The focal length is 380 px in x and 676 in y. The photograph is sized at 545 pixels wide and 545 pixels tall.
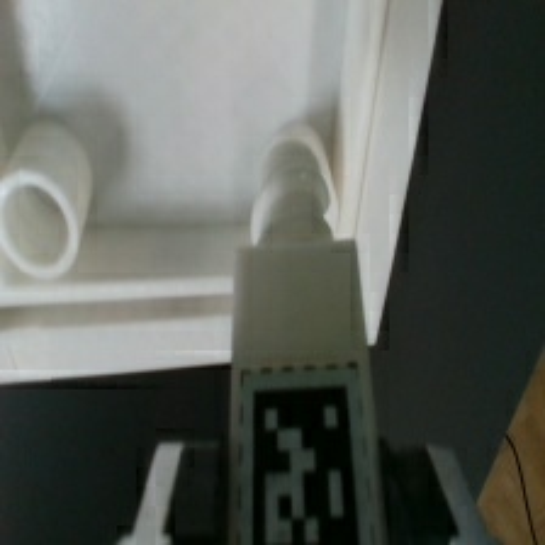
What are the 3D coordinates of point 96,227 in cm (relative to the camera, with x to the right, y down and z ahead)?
(-9.1, -1.2, 19.5)

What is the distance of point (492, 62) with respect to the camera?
189 mm

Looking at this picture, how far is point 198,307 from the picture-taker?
19.1 centimetres

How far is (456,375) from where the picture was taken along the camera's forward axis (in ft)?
0.915

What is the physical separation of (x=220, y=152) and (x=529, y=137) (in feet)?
0.543

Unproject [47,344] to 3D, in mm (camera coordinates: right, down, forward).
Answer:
(-112, 21, 189)

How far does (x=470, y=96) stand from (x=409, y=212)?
0.045m

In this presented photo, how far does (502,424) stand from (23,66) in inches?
13.62

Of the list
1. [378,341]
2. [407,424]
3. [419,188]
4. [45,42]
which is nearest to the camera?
[45,42]

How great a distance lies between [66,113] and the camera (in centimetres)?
17.0

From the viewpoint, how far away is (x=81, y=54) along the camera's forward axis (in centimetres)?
16.3

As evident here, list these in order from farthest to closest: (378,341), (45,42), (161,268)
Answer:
(378,341), (161,268), (45,42)

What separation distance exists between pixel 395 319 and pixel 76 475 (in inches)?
8.96

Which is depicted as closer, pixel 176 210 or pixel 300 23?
pixel 300 23

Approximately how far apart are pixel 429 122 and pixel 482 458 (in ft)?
0.686

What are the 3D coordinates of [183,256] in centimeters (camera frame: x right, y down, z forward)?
(-4.7, -0.3, 19.3)

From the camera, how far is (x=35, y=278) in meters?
0.187

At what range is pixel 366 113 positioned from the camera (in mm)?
160

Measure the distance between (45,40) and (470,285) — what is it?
243 mm

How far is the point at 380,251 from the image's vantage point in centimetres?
19.0

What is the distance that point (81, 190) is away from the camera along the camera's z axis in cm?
17.4

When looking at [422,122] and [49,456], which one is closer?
[422,122]

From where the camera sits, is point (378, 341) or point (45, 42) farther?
point (378, 341)
